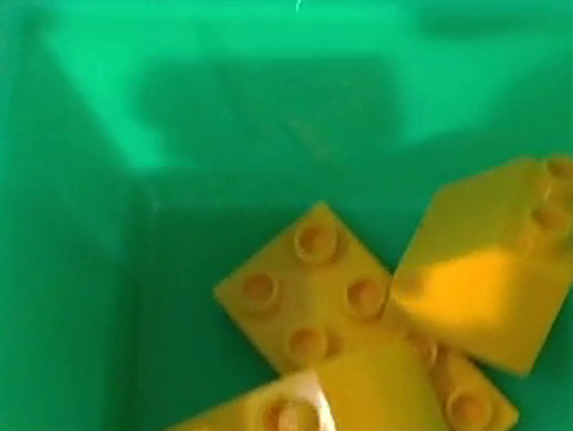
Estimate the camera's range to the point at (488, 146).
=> 0.166 metres.
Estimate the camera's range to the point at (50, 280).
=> 0.142 metres.
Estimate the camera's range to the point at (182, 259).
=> 0.197 metres.
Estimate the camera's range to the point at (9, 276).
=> 0.128 metres.
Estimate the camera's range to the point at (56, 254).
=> 0.145 metres.
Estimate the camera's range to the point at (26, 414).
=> 0.132 metres.
